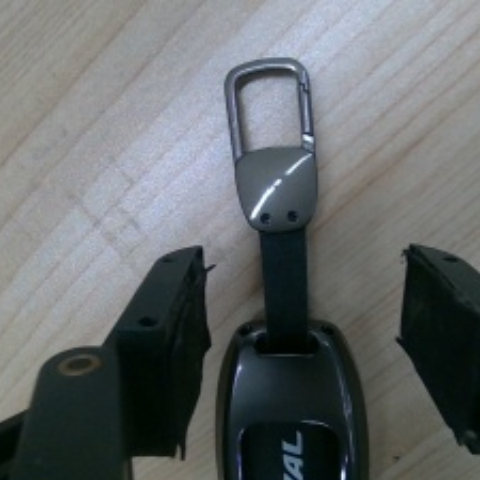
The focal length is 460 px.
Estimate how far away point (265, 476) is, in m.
0.115
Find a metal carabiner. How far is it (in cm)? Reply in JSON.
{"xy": [276, 169], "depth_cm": 11.4}
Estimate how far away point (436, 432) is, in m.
0.133
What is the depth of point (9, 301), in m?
0.140
